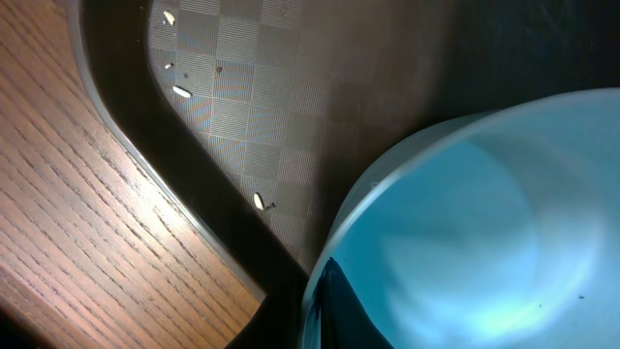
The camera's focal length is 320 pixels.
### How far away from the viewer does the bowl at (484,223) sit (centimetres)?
~11.0 centimetres

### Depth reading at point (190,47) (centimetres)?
~9.7 centimetres

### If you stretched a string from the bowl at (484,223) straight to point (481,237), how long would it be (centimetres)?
~0.5 centimetres

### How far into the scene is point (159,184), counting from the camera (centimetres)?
~9.9 centimetres

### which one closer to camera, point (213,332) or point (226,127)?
point (226,127)

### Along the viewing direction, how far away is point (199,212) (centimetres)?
~10.4 centimetres

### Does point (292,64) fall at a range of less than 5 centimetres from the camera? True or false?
false

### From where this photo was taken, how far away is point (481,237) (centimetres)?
~11.2 centimetres

